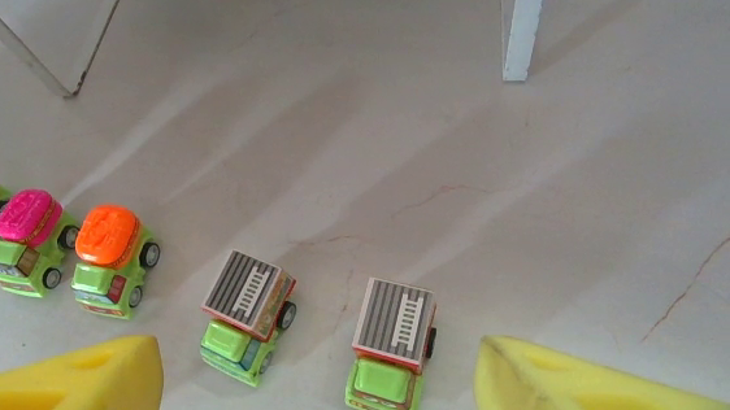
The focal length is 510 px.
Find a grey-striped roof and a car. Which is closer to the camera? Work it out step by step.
Grey-striped roof: at (396, 314), depth ≈ 19.3 cm
Car: at (116, 247), depth ≈ 23.9 cm
Comparison: 19.3 < 23.9
Closer to the camera: grey-striped roof
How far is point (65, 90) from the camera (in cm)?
33.2
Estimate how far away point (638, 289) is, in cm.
21.2
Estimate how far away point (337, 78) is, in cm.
30.0
